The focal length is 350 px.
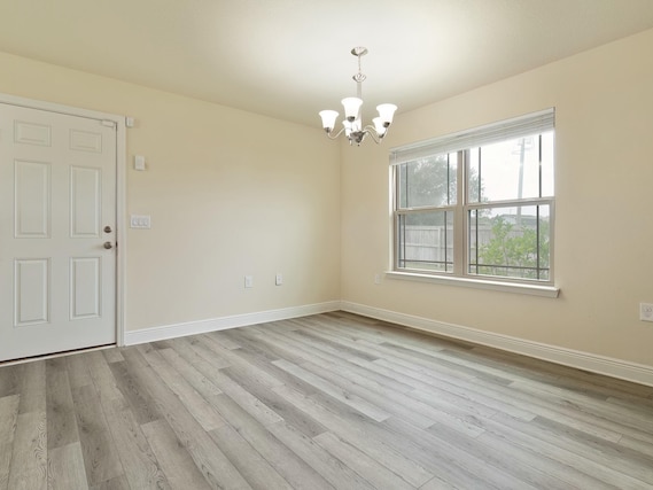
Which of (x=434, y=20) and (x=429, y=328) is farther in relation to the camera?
(x=429, y=328)

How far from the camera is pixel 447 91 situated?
3.42 meters

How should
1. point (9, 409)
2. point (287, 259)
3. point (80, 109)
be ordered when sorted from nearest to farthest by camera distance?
point (9, 409) < point (80, 109) < point (287, 259)

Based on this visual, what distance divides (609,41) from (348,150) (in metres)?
2.93

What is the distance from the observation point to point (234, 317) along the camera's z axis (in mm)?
4022

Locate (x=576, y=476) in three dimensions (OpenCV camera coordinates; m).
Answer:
(1.07, 0.99, 1.46)

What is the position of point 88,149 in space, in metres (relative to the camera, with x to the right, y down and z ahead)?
(-2.10, -0.85, 3.20)

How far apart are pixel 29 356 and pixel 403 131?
416 centimetres

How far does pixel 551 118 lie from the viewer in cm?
287

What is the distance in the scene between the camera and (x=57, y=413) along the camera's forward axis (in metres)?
2.10

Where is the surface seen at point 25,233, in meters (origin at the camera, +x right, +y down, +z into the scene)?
(-2.44, -0.09, 2.96)

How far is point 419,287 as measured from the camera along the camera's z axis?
3.91 m

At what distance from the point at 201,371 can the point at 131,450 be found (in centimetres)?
100

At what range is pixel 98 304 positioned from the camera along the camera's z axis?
10.7ft

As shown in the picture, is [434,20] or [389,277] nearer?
[434,20]

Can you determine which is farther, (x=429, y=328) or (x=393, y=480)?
(x=429, y=328)

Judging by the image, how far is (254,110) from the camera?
13.3ft

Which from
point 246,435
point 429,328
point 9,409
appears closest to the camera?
point 246,435

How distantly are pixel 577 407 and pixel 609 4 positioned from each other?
8.11 feet

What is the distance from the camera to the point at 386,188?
4.28m

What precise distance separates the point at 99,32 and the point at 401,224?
3.29 m

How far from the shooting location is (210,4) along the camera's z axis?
2209 mm

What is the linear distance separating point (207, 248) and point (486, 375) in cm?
293
